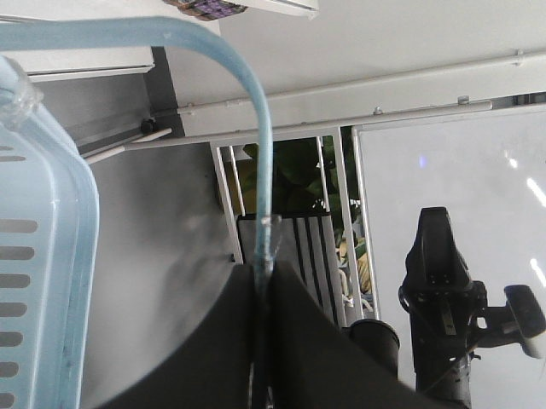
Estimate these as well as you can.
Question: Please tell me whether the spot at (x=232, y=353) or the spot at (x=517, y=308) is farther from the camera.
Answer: the spot at (x=517, y=308)

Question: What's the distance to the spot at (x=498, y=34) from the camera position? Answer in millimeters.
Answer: 1116 mm

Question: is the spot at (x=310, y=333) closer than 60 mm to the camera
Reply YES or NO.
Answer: NO

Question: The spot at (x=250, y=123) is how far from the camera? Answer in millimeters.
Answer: 1401 mm

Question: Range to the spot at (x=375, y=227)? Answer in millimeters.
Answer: 1196 mm

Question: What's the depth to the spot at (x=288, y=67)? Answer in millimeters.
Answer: 1293 mm

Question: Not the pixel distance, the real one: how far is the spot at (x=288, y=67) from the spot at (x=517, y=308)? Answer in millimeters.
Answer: 1025 mm

